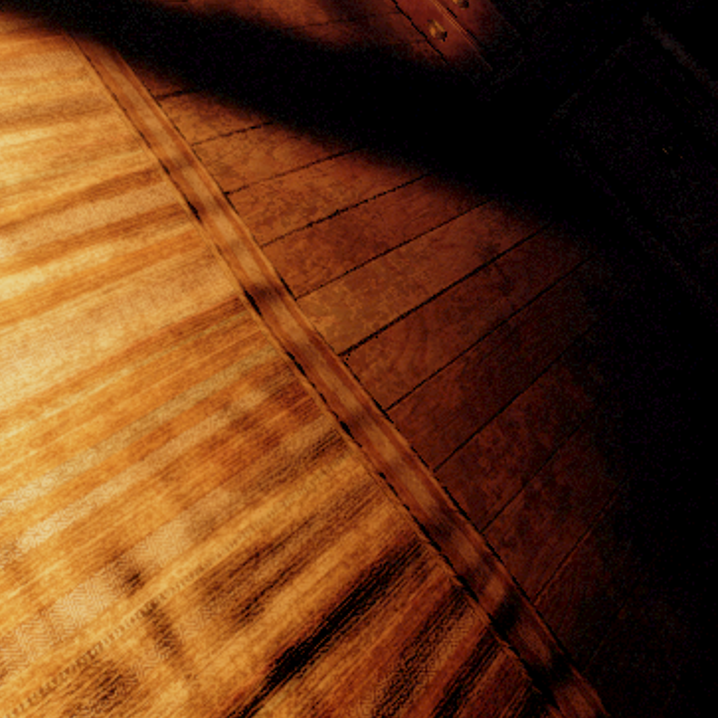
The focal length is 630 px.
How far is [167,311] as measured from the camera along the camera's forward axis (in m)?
1.91

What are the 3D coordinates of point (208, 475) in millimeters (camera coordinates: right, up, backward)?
(-425, -317, -1775)

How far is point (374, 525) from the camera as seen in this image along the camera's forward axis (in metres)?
1.98

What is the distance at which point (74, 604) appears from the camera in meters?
1.49

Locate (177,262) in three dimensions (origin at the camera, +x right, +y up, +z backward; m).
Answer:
(-0.60, 0.32, -2.01)

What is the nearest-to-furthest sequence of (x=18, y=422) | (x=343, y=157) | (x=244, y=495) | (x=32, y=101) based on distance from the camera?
1. (x=18, y=422)
2. (x=244, y=495)
3. (x=32, y=101)
4. (x=343, y=157)

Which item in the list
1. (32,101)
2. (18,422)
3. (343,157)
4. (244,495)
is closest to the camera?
(18,422)

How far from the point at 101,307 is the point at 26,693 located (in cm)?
97

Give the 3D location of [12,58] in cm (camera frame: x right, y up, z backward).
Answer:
(-122, 106, -202)

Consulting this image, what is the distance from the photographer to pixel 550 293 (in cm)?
293

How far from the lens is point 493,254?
2837 mm

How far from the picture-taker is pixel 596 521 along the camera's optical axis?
2.46 m

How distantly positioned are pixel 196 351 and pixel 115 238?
455 millimetres

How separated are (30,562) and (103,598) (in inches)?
7.5

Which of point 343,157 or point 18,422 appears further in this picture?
point 343,157

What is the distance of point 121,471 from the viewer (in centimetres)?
166

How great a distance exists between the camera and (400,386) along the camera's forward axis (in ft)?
7.51

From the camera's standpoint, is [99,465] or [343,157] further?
[343,157]

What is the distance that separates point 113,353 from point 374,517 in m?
0.92

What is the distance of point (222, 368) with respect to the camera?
1932 millimetres

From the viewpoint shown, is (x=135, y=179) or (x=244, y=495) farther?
(x=135, y=179)

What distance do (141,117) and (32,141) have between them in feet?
1.38

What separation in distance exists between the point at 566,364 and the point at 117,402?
185 centimetres
